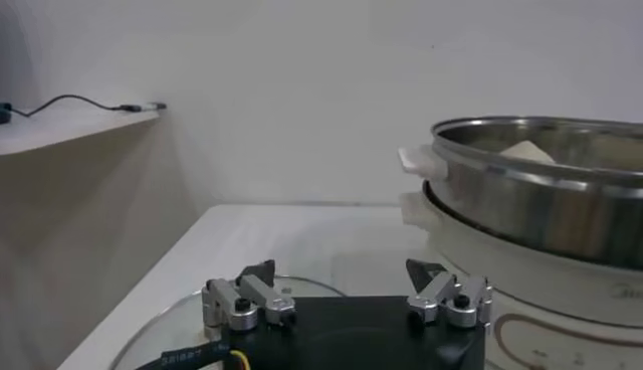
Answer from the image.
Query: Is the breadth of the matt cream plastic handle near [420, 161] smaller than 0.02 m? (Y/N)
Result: N
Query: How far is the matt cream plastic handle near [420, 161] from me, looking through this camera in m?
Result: Approximately 0.346 m
